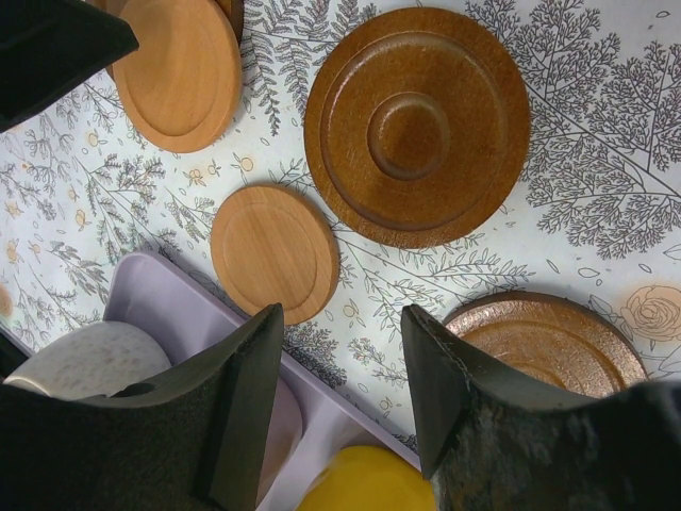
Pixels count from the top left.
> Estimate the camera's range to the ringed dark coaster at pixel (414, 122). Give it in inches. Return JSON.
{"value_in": 7.7}
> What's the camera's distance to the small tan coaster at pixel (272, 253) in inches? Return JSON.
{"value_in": 10.0}
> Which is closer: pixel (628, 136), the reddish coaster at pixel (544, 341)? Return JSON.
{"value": "pixel (628, 136)"}
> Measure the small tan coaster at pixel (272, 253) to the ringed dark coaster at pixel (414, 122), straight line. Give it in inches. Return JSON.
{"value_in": 4.5}
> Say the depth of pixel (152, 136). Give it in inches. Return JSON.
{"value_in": 10.1}
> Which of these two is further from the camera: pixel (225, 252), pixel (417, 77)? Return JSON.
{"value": "pixel (225, 252)"}
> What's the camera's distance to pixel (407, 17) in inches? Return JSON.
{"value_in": 7.2}
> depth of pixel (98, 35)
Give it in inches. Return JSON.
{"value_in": 7.4}
